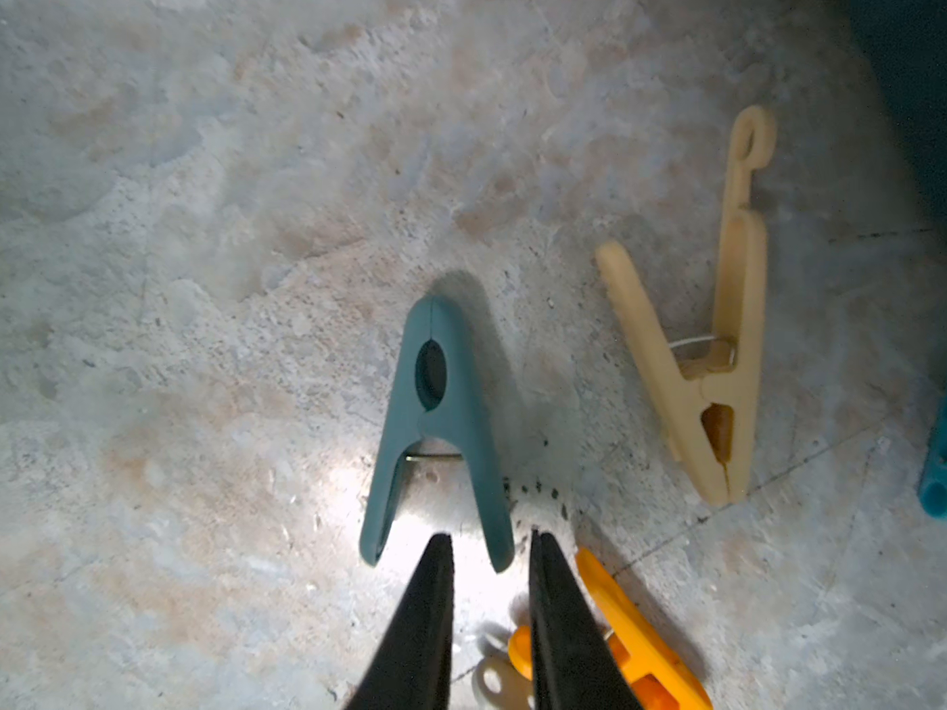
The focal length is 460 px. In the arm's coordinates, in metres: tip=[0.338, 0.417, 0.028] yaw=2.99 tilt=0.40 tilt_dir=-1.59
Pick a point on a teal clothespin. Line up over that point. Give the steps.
Teal clothespin: pixel (439, 418)
Going straight down, the gripper lands at: (482, 531)
Error right in the picture ≈ -0.010 m
Error up in the picture ≈ 0.025 m
Picture right, in the arm's axes = (cos(yaw), sin(yaw)) = (cos(2.99), sin(2.99)) = (-0.989, 0.151)
Picture up, in the arm's axes = (-sin(yaw), cos(yaw)) = (-0.151, -0.989)
Move = error right × picture right + error up × picture up = -0.010 × (-0.989, 0.151) + 0.025 × (-0.151, -0.989) = (0.006, -0.026) m
Target = tip + move = (0.338, 0.417) + (0.006, -0.026) = (0.344, 0.391) m
Length of the move = √(0.006² + (-0.026)²) = 0.027 m
Lined up before the move (within 0.02 m)? 0.027 ≥ 0.02, so no
